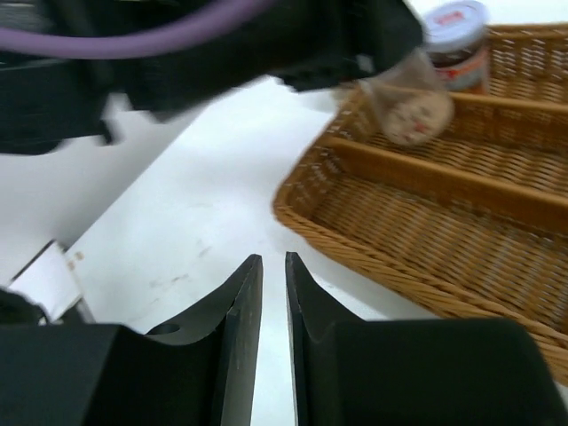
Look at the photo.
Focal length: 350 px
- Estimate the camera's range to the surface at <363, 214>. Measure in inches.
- I'd say 14.1 in.
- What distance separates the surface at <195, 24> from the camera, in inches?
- 6.1 in, roughly.
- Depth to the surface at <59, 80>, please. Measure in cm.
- 14.5 cm, roughly.
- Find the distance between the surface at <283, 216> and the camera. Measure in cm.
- 33.4 cm, roughly.
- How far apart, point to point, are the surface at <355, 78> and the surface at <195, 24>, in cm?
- It's about 10.6 cm.
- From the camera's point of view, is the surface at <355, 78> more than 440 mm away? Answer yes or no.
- No
